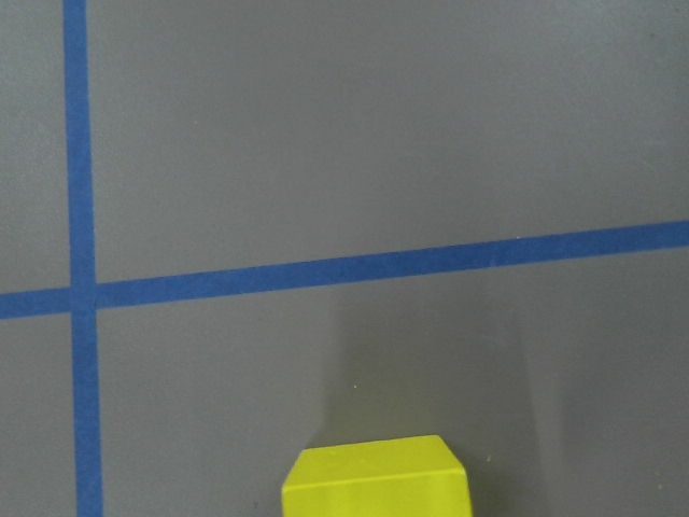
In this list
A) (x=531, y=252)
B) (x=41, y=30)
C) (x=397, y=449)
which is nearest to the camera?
(x=397, y=449)

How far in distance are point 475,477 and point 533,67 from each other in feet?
0.532

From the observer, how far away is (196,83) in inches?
8.23

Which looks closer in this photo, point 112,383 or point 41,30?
point 112,383

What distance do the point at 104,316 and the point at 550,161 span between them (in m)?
0.187

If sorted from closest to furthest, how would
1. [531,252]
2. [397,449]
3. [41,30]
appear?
[397,449], [531,252], [41,30]

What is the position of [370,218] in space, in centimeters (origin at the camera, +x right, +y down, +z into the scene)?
(1.0, -1.7, 19.8)

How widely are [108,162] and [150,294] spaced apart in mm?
58

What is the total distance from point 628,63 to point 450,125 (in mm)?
77

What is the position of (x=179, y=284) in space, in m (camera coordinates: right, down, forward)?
(-0.065, 0.010, 0.198)

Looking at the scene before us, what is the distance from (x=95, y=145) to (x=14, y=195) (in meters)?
0.039

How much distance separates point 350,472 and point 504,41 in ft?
0.576

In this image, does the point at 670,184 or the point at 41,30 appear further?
the point at 41,30

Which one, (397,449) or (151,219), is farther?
(151,219)

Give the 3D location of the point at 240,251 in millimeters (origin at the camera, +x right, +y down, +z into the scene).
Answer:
(-41, -4, 199)

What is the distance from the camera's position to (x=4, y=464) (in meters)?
0.191

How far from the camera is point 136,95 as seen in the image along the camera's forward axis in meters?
0.210

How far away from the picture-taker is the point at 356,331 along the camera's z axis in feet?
0.631

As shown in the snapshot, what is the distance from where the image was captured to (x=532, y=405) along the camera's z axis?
18.6 cm

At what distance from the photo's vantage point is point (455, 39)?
0.678 feet

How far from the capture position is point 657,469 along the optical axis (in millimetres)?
181

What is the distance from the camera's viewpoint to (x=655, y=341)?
18.7cm

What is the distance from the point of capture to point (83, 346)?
0.196 m
